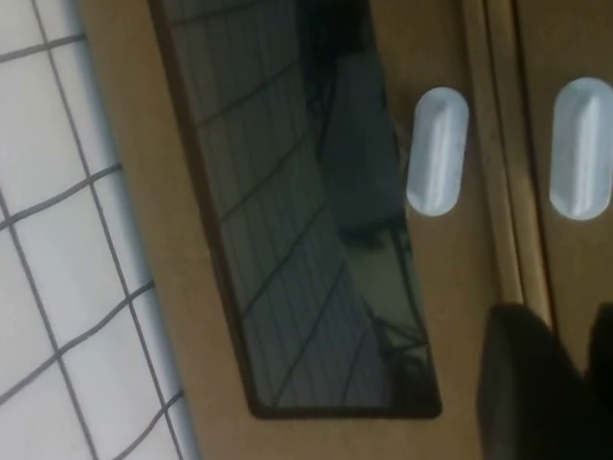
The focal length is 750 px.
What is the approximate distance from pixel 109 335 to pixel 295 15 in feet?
0.448

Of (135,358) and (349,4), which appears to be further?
(135,358)

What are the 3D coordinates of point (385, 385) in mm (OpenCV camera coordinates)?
(27, 54, 266)

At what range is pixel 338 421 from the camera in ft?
0.914

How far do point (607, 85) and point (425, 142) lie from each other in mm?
52

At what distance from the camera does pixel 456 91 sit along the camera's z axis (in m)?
0.227

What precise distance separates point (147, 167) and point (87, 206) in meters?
0.026

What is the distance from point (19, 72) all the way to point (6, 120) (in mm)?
18

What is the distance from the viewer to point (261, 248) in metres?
0.272

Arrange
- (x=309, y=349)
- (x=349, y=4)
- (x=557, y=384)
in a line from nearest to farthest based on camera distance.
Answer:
(x=557, y=384), (x=349, y=4), (x=309, y=349)

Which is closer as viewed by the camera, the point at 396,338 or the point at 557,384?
the point at 557,384

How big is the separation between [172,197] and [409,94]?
0.326 feet

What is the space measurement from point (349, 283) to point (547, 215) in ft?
0.229

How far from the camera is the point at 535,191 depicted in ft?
0.745

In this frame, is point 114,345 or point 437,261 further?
point 114,345

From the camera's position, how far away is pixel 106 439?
278mm

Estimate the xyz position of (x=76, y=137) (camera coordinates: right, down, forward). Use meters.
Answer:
(-0.084, -0.034, 0.273)

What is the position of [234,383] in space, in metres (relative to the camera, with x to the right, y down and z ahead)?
(-0.028, 0.060, 0.294)

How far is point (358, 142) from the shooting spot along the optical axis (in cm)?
24.4

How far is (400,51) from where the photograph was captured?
0.754 ft

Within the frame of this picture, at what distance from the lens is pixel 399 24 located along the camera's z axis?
22.7cm

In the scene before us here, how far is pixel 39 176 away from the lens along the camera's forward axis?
0.846 ft

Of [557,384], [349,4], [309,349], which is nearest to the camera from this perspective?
[557,384]
